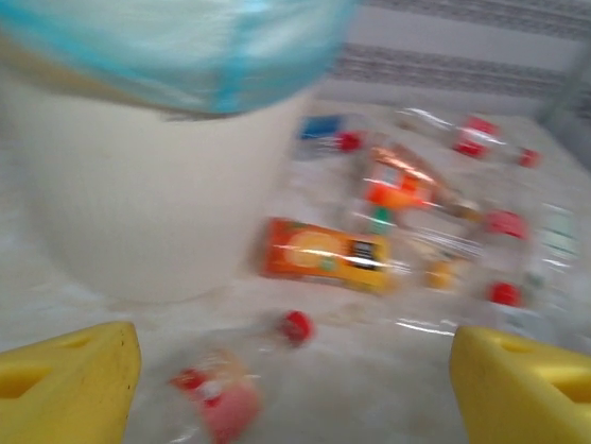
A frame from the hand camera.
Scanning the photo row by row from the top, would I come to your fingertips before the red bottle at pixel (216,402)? Yes.
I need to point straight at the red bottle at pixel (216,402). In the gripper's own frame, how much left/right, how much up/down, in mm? Move the gripper 55mm left and 189mm down.
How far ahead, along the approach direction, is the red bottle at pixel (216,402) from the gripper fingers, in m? 0.129m along the approach axis.
